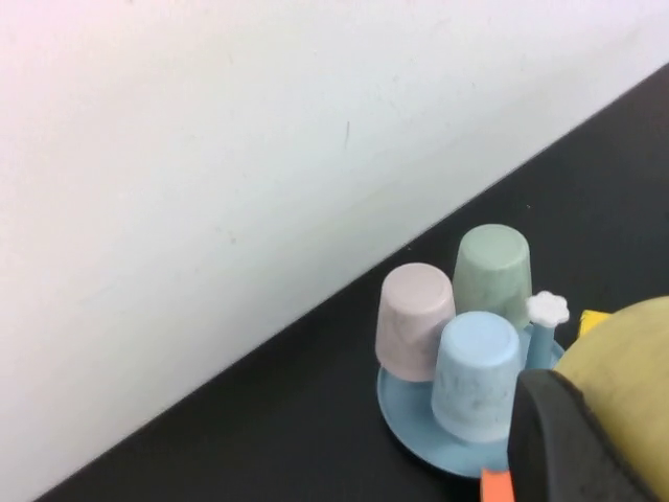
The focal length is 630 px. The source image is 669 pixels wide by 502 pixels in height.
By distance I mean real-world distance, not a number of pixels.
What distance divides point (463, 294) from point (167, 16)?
1.097 feet

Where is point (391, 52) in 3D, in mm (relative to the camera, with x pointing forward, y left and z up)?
(600, -51, 192)

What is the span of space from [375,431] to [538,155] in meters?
0.500

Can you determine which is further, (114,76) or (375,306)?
(375,306)

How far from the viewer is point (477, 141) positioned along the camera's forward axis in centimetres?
76.4

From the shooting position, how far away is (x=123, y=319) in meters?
0.537

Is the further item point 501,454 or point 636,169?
point 636,169

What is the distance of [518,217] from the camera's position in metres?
0.820

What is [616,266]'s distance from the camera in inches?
28.91

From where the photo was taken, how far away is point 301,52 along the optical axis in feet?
1.729

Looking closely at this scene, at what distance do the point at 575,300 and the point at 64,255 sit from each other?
1.701 ft

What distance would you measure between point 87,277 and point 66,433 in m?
0.156

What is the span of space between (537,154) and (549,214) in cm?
12.7

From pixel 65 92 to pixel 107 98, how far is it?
29 mm

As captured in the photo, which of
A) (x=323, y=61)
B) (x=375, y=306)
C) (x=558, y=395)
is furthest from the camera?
(x=375, y=306)

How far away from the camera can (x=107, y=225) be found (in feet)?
1.588

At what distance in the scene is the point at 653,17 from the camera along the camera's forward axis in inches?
35.97

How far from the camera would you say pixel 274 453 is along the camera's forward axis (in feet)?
1.989

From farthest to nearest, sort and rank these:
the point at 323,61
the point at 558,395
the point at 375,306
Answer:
the point at 375,306
the point at 323,61
the point at 558,395

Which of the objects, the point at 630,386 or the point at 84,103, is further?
the point at 84,103

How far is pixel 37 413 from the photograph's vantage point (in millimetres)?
525

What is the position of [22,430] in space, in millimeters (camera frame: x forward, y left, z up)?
(524, 257, -142)

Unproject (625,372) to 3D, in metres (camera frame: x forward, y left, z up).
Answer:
(0.108, -0.049, -0.020)
